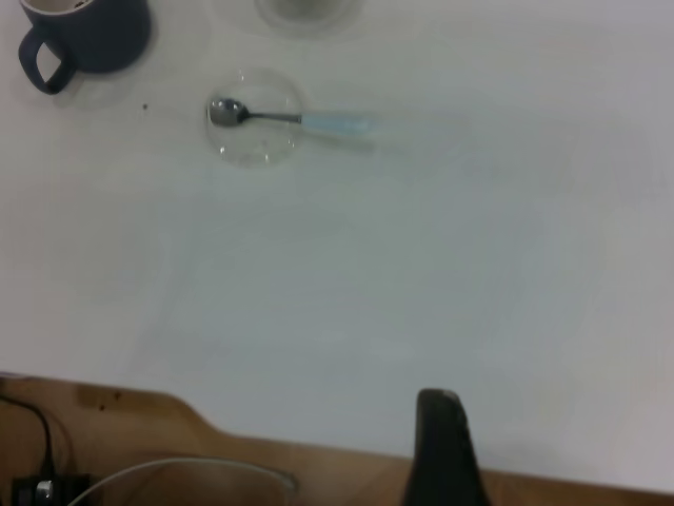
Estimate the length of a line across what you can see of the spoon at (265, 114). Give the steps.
True span ~ 14.0 cm
Edge pixels: (208, 111), (371, 121)
Apparent span = sqrt((371 - 208)**2 + (121 - 111)**2) = 163 px
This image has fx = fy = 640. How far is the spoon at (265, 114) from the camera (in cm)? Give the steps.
Distance = focal length * true span / apparent span = 640 * 14.0 / 163 = 55.0 cm
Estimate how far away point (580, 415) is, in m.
0.478
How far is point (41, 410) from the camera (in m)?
0.748
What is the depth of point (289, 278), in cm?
51.5
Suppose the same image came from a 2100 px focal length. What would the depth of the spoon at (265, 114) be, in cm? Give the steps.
Distance = focal length * true span / apparent span = 2100 * 14.0 / 163 = 180.4 cm
